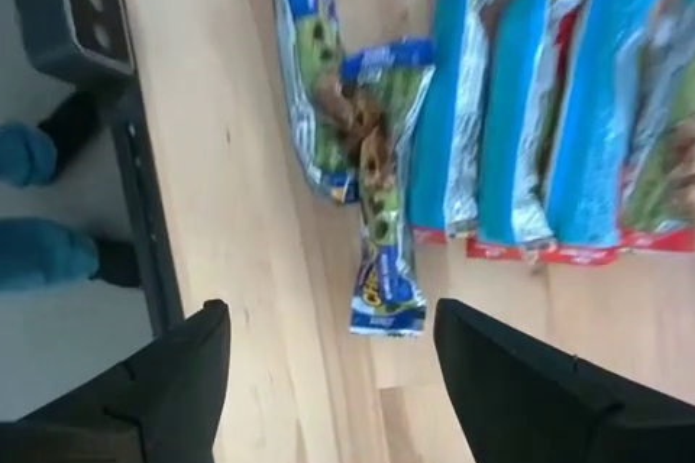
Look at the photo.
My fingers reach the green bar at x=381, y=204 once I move 2.4 cm to the right, 0.1 cm up and 9.8 cm forward.
